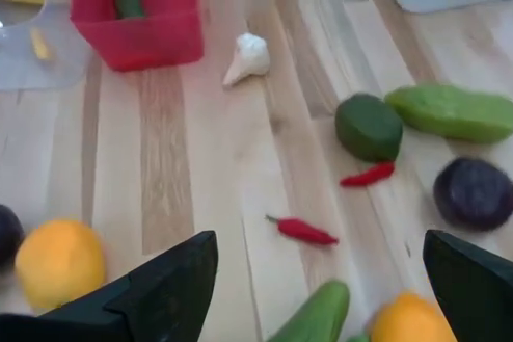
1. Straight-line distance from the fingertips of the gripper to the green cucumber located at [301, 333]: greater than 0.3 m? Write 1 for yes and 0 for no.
0
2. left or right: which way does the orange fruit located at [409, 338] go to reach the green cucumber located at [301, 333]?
left
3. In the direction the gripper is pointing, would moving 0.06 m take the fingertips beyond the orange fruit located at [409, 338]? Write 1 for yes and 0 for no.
0
